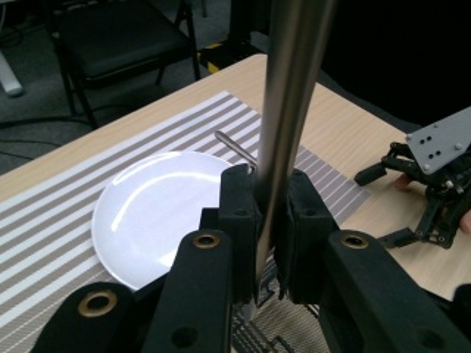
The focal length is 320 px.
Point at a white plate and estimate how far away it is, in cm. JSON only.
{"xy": [153, 199], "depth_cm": 40.6}
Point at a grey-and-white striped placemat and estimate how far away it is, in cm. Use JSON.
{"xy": [18, 259], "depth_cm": 35.2}
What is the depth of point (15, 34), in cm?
183.1
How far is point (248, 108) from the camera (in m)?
0.540
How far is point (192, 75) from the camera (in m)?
1.638
